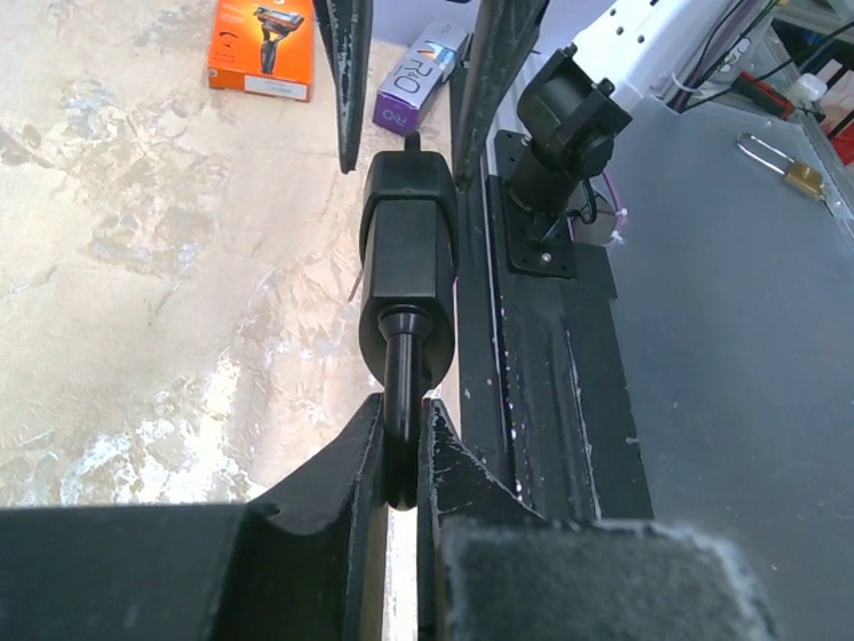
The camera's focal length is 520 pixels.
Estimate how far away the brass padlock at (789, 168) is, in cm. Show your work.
Actual span ~ 13.1 cm
Edge pixels: (737, 137), (822, 188)
Span in pixels = sqrt((822 - 737)**2 + (188 - 137)**2) = 99 px
Distance from the camera = focal length * actual span / span in pixels = 520 * 13.1 / 99 = 68.8 cm
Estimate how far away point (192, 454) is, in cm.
33.6
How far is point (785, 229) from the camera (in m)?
0.651
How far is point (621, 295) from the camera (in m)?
0.510
